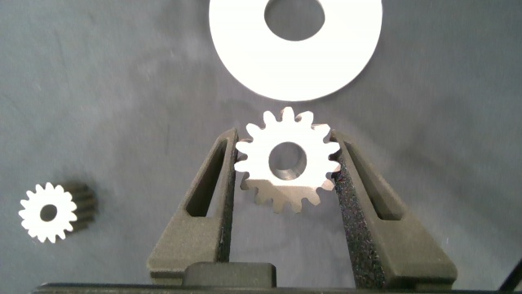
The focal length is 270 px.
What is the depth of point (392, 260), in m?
0.066
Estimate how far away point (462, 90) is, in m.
0.216
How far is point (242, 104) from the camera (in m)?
0.221
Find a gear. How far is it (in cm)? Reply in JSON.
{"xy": [289, 184], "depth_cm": 10.3}
